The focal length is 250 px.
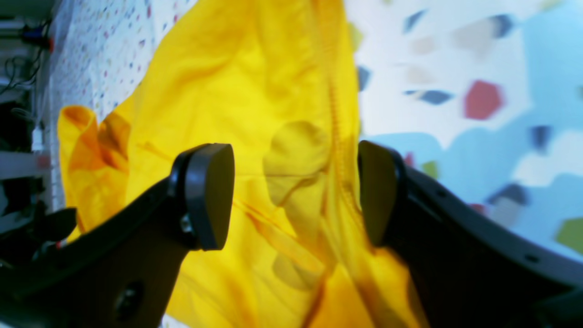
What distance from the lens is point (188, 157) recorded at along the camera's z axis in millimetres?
83

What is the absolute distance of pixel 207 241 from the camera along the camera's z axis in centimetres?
8.3

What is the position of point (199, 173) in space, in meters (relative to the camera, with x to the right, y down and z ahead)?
(-0.029, 0.003, 0.078)

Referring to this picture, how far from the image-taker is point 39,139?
797mm

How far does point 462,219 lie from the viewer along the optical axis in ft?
0.20

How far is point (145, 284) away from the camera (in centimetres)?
6.5

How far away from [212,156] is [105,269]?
41 mm

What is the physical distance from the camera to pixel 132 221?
6.5 cm

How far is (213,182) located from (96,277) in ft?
0.13

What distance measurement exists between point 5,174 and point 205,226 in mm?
1005

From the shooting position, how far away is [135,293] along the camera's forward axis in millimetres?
63

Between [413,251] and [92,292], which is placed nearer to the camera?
[92,292]

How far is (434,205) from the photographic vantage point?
0.07 metres

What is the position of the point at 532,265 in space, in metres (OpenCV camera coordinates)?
(0.046, 0.019, 0.047)

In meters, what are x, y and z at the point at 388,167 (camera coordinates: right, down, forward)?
(0.030, 0.001, 0.079)

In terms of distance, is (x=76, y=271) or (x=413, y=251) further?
(x=413, y=251)

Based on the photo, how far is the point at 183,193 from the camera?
3.10 inches

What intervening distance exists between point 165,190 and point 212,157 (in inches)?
0.69
